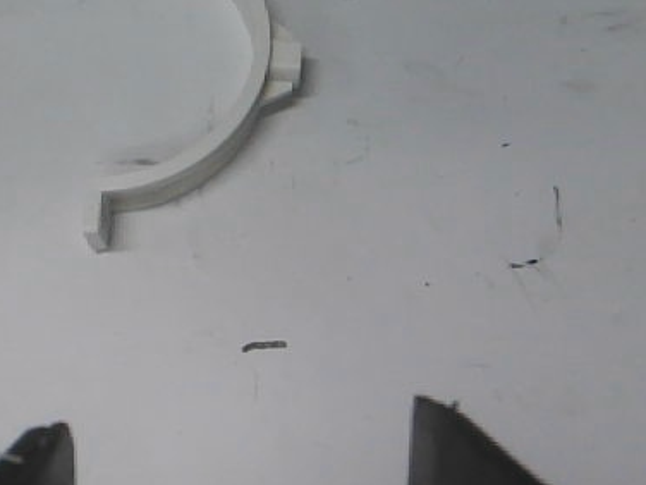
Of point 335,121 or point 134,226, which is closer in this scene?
point 134,226

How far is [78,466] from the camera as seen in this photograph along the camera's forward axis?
0.28 meters

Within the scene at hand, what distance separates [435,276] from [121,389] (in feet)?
0.39

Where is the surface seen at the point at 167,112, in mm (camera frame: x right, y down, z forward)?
(-60, -51, 325)

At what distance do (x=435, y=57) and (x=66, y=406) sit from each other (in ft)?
0.63

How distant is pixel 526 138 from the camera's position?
0.33 m

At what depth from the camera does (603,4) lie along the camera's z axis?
355mm

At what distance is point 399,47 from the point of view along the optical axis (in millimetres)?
342

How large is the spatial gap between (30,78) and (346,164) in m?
0.13

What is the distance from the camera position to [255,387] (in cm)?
29.2

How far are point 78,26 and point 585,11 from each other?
202 mm

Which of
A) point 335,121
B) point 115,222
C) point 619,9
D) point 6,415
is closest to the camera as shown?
point 6,415

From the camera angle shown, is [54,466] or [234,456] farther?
[234,456]

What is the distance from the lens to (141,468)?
280mm

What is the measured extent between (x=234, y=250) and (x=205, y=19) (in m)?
0.10

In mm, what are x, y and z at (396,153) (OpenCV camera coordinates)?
(27, -34, 326)

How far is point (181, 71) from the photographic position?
0.33 m

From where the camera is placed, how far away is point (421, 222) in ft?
1.04

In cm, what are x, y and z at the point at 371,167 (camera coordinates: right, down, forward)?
(1.8, -2.8, 32.4)

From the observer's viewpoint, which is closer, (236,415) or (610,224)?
(236,415)

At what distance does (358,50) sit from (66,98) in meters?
0.12

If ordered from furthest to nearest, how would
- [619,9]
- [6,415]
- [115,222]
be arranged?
[619,9]
[115,222]
[6,415]

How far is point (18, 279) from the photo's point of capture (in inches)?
11.70
